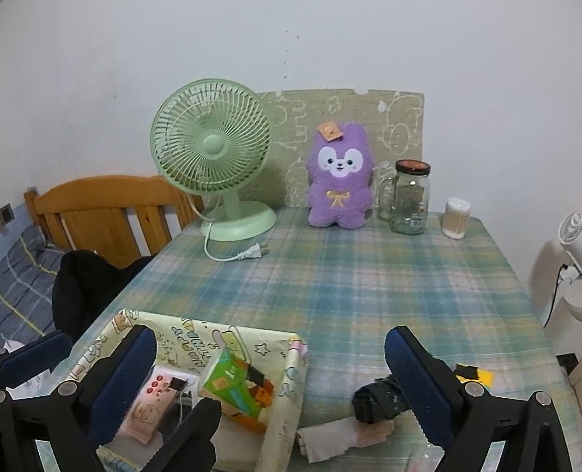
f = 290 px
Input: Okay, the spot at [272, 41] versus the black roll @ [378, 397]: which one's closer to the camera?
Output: black roll @ [378, 397]
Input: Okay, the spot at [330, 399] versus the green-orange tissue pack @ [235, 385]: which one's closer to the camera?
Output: green-orange tissue pack @ [235, 385]
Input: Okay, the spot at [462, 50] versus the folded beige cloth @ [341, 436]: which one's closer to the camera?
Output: folded beige cloth @ [341, 436]
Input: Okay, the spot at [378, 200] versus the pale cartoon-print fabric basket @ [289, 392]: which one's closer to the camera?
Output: pale cartoon-print fabric basket @ [289, 392]
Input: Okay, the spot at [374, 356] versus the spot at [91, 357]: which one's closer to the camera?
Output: spot at [91, 357]
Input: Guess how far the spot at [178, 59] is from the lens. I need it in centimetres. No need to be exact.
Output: 56
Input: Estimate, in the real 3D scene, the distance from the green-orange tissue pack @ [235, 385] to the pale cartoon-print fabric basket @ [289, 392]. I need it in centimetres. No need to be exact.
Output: 5
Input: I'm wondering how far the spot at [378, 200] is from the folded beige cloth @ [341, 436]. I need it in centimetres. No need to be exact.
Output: 53
